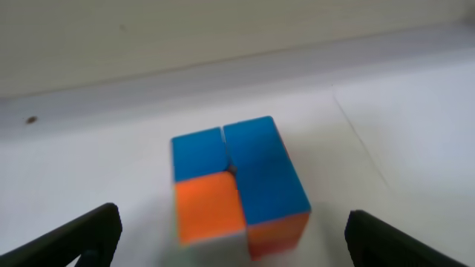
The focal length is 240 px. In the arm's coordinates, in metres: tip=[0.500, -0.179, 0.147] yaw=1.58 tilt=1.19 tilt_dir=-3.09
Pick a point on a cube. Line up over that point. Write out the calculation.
Cube: at (237, 182)
Going straight down, the gripper lands at: (236, 210)
Error right in the image ≈ 0.000 m
Error up in the image ≈ 0.012 m
Image right, in the arm's axes = (cos(yaw), sin(yaw)) = (cos(1.58), sin(1.58)) = (-0.009, 1.000)
Image up, in the arm's axes = (-sin(yaw), cos(yaw)) = (-1.000, -0.009)
Move = error right · image right + error up · image up = 0.000 · (-0.009, 1.000) + 0.012 · (-1.000, -0.009) = (-0.012, 0.000) m
New position = tip + move = (0.500, -0.179) + (-0.012, 0.000) = (0.488, -0.179) m
Length of the move = √((-0.012)² + 0.000²) = 0.012 m
Lined up to begin with (within 0.02 m)? 0.012 < 0.02, so yes
